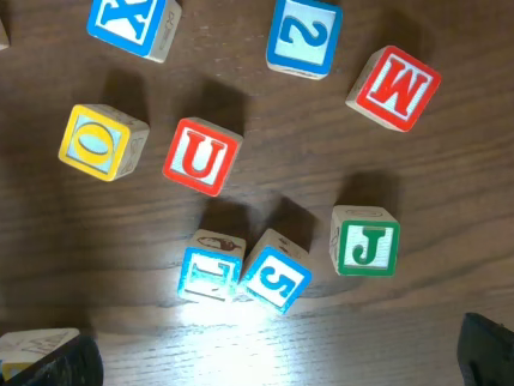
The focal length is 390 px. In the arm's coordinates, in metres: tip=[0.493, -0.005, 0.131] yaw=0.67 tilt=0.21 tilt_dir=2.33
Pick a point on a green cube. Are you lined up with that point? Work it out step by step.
Green cube: at (364, 231)
Where the gripper would land: (272, 226)
Gap right in the picture ≈ 0.046 m
Gap up in the picture ≈ 0.003 m
Picture right, in the arm's axes = (cos(yaw), sin(yaw)) = (cos(0.67), sin(0.67)) = (0.784, 0.621)
Picture up, in the arm's axes = (-sin(yaw), cos(yaw)) = (-0.621, 0.784)
Move = gap right × picture right + gap up × picture up = 0.046 × (0.784, 0.621) + 0.003 × (-0.621, 0.784) = (0.034, 0.031) m
New position = tip + move = (0.493, -0.005) + (0.034, 0.031) = (0.527, 0.026) m
Length of the move = √(0.034² + 0.031²) = 0.046 m
Lined up (within 0.02 m)? 0.046 ≥ 0.02, so no
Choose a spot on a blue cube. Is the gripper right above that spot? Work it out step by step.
Blue cube: at (133, 24)
Where the gripper would land: (272, 226)
Gap right in the picture ≈ -0.064 m
Gap up in the picture ≈ 0.100 m
Picture right, in the arm's axes = (cos(yaw), sin(yaw)) = (cos(0.67), sin(0.67)) = (0.784, 0.621)
Picture up, in the arm's axes = (-sin(yaw), cos(yaw)) = (-0.621, 0.784)
Move = gap right × picture right + gap up × picture up = -0.064 × (0.784, 0.621) + 0.100 × (-0.621, 0.784) = (-0.112, 0.039) m
New position = tip + move = (0.493, -0.005) + (-0.112, 0.039) = (0.381, 0.034) m
Length of the move = √((-0.112)² + 0.039²) = 0.119 m
Lined up (within 0.02 m)? 0.119 ≥ 0.02, so no
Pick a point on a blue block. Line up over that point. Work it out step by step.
Blue block: at (307, 24)
Where the gripper would land: (272, 226)
Gap right in the picture ≈ 0.014 m
Gap up in the picture ≈ 0.100 m
Picture right, in the arm's axes = (cos(yaw), sin(yaw)) = (cos(0.67), sin(0.67)) = (0.784, 0.621)
Picture up, in the arm's axes = (-sin(yaw), cos(yaw)) = (-0.621, 0.784)
Move = gap right × picture right + gap up × picture up = 0.014 × (0.784, 0.621) + 0.100 × (-0.621, 0.784) = (-0.051, 0.087) m
New position = tip + move = (0.493, -0.005) + (-0.051, 0.087) = (0.442, 0.082) m
Length of the move = √((-0.051)² + 0.087²) = 0.101 m
Lined up to begin with (within 0.02 m)? 0.101 ≥ 0.02, so no
